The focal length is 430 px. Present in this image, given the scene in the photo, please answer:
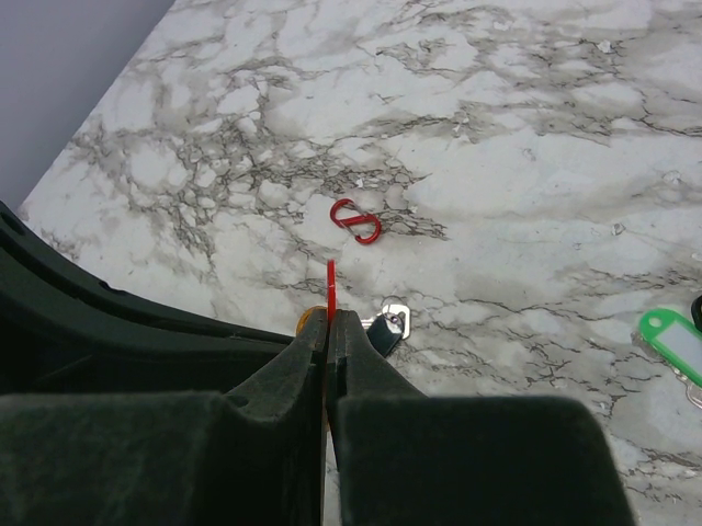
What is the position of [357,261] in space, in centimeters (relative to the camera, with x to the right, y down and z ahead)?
(0.3, -0.3, 31.9)

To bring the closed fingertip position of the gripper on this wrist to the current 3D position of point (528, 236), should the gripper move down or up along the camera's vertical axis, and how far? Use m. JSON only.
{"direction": "up", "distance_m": 0.037}

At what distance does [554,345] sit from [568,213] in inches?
3.41

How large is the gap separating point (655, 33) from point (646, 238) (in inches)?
6.40

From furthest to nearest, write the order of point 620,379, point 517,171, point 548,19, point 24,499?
point 548,19
point 517,171
point 620,379
point 24,499

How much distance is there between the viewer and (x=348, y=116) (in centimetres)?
38.6

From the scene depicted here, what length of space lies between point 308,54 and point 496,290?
324 millimetres

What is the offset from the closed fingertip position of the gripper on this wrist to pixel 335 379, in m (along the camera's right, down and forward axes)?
(0.003, 0.005, -0.062)

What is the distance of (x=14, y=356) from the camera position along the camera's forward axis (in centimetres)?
10.2

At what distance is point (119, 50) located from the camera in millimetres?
622

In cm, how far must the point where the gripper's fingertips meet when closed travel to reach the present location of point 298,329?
17.1

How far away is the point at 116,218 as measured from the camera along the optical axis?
46.0 cm

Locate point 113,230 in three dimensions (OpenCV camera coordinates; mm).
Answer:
(-254, -37, 455)

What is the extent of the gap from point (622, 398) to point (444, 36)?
320 mm

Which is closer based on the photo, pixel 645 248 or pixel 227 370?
pixel 227 370

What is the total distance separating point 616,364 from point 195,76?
52.2 cm

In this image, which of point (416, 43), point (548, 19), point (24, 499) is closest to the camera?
point (24, 499)

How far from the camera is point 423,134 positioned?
1.129 feet

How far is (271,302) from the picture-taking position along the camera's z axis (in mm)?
334

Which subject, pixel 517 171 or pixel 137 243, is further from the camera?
pixel 137 243

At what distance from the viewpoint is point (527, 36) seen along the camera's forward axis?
0.345m

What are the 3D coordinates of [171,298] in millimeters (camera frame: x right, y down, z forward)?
(-160, 30, 379)

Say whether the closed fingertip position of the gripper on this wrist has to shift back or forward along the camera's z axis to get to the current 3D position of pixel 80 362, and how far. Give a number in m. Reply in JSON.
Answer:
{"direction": "back", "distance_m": 0.038}

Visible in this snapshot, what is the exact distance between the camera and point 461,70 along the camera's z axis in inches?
14.03

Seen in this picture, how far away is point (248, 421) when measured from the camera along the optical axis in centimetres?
4.0

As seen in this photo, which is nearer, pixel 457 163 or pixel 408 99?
pixel 457 163

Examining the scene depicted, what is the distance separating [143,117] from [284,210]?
28.7cm
